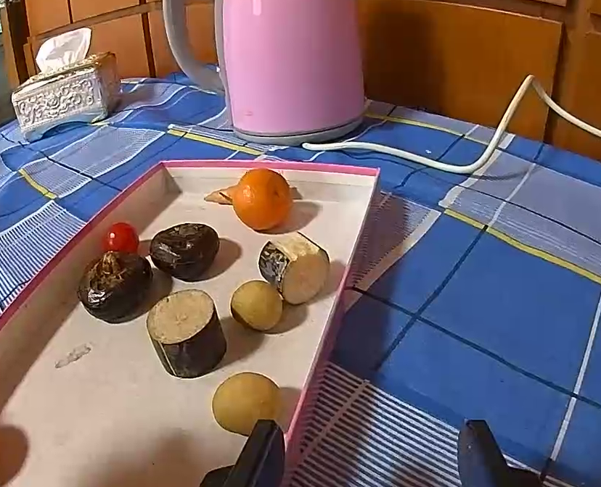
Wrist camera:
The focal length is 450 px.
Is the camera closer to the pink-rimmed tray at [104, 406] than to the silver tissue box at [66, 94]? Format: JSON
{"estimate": true}
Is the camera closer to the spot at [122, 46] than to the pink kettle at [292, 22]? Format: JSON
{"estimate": false}
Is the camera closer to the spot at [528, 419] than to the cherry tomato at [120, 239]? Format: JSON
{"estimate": true}
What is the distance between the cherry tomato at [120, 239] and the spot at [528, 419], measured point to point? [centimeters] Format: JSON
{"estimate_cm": 26.9}
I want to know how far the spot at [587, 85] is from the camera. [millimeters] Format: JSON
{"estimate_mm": 389}
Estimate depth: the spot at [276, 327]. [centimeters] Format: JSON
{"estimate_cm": 23.0}
